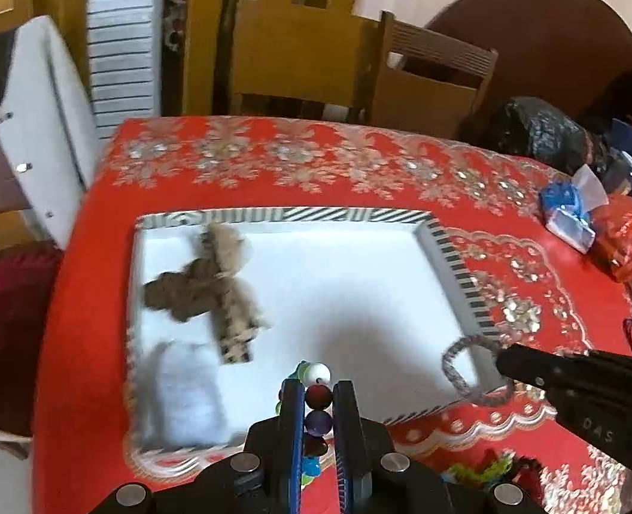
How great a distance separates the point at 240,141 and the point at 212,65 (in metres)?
0.570

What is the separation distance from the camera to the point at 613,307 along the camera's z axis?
1.607 ft

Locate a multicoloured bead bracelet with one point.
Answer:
[316, 410]

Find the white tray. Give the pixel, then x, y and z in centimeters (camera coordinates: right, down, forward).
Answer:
[458, 272], at (15.8, 1.4, 39.1)

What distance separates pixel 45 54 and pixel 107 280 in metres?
0.539

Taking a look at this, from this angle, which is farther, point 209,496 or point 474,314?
point 474,314

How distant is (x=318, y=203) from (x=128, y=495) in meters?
0.417

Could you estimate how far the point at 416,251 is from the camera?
1.420 feet

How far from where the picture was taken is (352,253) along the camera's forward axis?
0.405 m

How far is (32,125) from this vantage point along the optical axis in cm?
54.4

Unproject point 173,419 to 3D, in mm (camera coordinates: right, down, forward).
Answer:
(-97, 107, 218)

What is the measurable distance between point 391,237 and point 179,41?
957 mm

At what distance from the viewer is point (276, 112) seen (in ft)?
3.358

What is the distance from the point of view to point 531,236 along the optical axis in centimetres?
54.2

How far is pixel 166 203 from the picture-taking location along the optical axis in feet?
1.320

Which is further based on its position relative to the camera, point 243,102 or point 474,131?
point 474,131

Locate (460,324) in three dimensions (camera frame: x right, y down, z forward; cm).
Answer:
(15.7, 7.0, 37.5)

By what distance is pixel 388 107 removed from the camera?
3.083ft

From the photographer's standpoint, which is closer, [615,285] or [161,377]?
[161,377]
